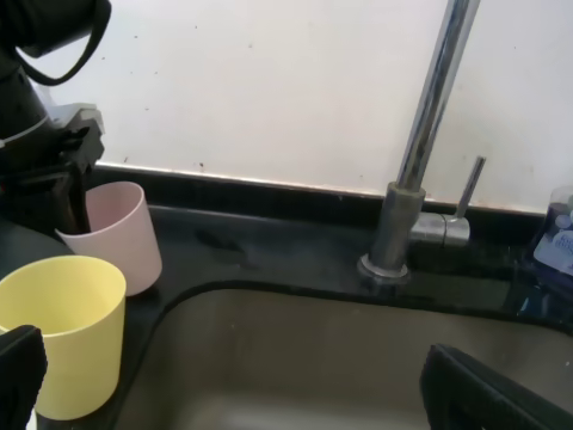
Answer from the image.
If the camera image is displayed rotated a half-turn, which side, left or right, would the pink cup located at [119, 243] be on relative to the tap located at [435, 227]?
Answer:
right
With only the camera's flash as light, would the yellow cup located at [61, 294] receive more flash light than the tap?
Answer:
yes
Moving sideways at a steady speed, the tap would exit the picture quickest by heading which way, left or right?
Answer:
right
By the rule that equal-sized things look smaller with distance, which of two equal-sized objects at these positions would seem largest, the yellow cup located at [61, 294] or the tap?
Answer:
the yellow cup
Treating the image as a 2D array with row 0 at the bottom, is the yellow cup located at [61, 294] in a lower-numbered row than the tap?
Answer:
yes
